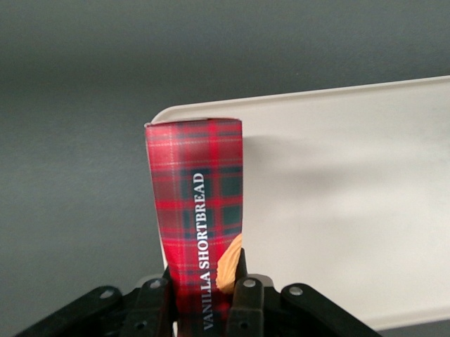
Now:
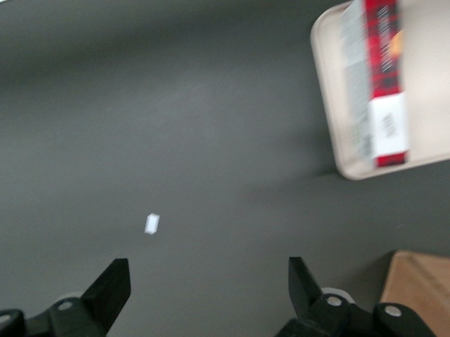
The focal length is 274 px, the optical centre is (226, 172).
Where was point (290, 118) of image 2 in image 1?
[110, 250]
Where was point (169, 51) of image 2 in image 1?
out of view
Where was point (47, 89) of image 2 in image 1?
out of view
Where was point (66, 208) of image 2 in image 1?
out of view
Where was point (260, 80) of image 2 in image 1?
[67, 188]
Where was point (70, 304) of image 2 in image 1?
on the gripper
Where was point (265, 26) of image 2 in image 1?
[82, 112]
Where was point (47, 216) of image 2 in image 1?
out of view
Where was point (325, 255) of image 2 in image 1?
out of view
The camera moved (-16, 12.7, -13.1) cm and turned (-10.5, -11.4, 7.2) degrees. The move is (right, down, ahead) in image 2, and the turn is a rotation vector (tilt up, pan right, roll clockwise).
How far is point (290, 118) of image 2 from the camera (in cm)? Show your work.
In image 1: (110, 250)
Lens distortion: small
With the camera's turn undone = (110, 250) rotated by (10.5, 11.4, -7.2) degrees = (179, 204)
Disparity in x = 179 − 290 = -111 px
Pixels from centre = 179 − 226 = -47 px
Depth = (focal length × move right − pixels from centre × move ahead) / disparity = (274 × (-16) − (-47) × (-13.1)) / (-111) = (-4384 − 615.7) / (-111) = -4999.7 / (-111) = 45.0 cm
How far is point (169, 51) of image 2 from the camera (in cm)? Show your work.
In image 1: out of view, so can't triangulate
Depth by eye ≈ 44.2 cm
